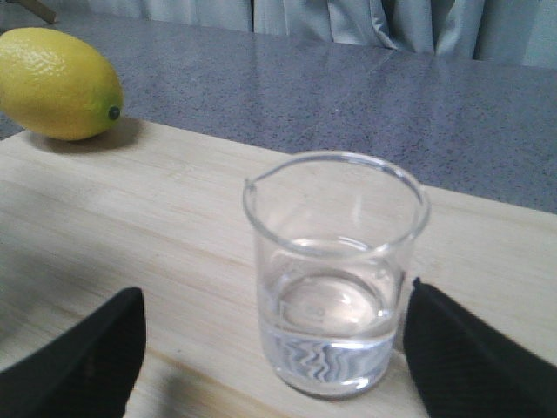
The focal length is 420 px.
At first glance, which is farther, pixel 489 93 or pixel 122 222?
pixel 489 93

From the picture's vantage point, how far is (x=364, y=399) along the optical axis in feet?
0.43

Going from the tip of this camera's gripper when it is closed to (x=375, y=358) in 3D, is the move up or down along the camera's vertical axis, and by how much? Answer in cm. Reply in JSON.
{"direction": "down", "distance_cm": 1.8}

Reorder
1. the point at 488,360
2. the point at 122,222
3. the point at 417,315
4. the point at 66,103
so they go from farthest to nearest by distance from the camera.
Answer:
the point at 66,103
the point at 122,222
the point at 417,315
the point at 488,360

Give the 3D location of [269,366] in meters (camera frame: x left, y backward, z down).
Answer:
(0.004, -0.140, 0.054)

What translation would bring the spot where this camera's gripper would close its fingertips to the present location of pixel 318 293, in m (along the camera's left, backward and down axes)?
(-0.011, -0.017, -0.002)

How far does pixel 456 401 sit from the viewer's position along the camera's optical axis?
0.09 m

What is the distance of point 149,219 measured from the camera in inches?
8.25

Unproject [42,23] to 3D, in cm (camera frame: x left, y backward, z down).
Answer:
(35.7, -64.1, -26.3)

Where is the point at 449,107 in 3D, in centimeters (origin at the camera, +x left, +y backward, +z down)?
(-14.2, -36.4, -7.8)

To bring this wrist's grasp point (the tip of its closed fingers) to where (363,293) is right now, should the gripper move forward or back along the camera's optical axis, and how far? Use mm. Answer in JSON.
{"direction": "forward", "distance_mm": 19}

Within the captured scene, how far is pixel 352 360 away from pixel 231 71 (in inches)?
14.82

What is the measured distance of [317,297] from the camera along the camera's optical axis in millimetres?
134

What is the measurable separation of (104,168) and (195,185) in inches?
2.29

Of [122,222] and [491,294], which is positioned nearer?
[491,294]

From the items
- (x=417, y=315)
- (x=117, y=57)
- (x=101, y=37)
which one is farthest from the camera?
(x=101, y=37)

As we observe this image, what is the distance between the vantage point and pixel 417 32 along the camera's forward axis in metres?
0.49

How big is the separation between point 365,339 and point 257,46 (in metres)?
0.47

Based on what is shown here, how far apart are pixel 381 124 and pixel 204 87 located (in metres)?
0.18

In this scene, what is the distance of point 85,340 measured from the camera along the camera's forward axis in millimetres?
84

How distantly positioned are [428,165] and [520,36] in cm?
29.7

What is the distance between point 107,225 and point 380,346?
0.14 m

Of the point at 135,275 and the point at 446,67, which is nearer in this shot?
the point at 135,275

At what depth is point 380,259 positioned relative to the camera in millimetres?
143

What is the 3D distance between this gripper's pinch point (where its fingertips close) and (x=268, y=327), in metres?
0.03

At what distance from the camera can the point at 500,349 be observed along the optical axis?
8.1 centimetres

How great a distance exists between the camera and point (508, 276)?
0.17 meters
